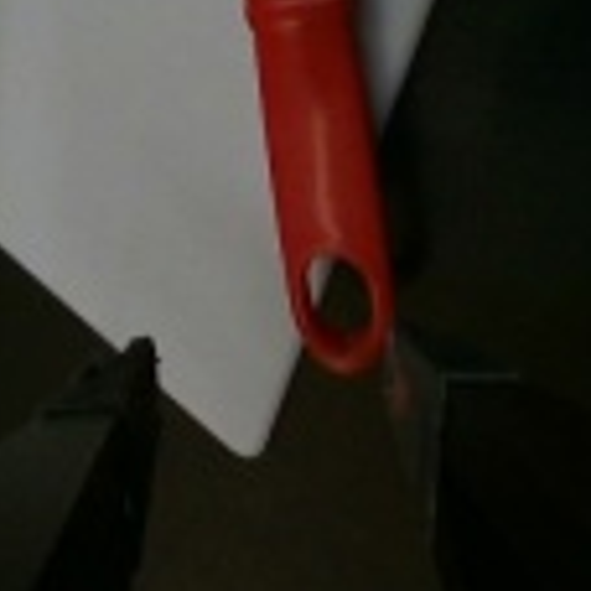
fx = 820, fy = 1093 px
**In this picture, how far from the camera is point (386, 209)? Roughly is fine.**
approx. 20 cm

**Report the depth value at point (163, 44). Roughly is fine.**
approx. 21 cm

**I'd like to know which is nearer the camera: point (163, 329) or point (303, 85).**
point (303, 85)

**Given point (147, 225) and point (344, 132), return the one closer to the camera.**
point (344, 132)

